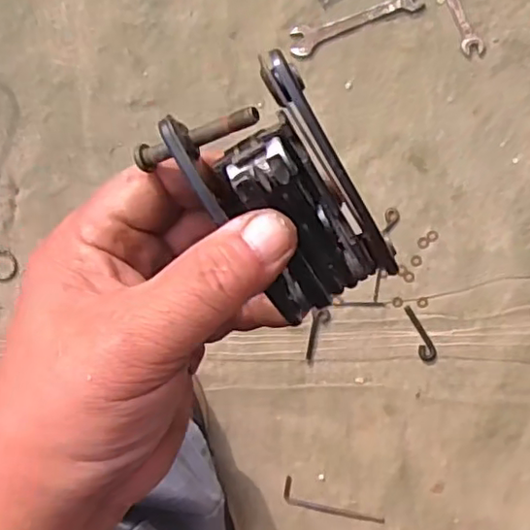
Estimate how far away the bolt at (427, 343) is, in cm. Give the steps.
Edge pixels: (407, 304), (427, 364)
Physical size ≈ 7.0 cm
Size in the image = √((427 - 407)² + (364 - 304)²) = 63 px
Focal length ≈ 620 px
Depth = focal length · physical size / size in the image = 620 · 7.0 / 63 = 68.9 cm
